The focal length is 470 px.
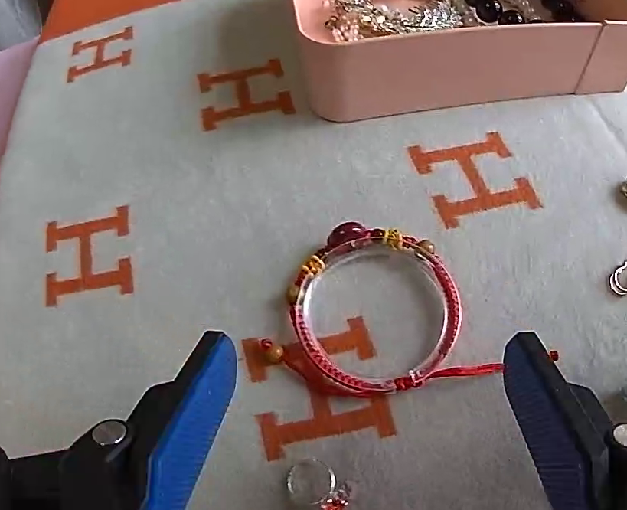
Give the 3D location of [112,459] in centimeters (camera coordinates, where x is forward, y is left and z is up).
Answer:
(7.1, 3.5, -3.6)

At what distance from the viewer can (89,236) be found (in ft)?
0.655

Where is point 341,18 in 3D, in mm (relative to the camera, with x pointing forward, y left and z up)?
(243, -14, 133)

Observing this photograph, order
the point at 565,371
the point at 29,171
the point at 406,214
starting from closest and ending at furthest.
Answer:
the point at 565,371 < the point at 406,214 < the point at 29,171

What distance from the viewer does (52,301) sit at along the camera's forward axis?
0.611 ft

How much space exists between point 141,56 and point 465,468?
272 mm

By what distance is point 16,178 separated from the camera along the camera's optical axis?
222 millimetres

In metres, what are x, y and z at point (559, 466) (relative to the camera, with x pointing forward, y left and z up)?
(0.073, -0.045, -0.041)

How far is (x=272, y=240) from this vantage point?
18.9 cm

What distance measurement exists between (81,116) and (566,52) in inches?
10.17

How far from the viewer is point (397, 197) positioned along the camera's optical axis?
0.193 meters

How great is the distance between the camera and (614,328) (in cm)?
15.6

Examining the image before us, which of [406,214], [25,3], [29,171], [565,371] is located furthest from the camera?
[25,3]

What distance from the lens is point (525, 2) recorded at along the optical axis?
238 mm

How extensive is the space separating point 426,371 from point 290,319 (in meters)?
0.053

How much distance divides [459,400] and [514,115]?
13.9 centimetres

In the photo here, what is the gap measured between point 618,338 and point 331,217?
0.127 meters

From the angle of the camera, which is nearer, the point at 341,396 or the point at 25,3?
the point at 341,396

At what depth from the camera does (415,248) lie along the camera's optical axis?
6.91 inches

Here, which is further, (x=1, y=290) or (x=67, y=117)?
(x=67, y=117)

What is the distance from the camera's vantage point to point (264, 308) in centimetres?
17.6

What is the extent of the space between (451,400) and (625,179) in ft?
0.442
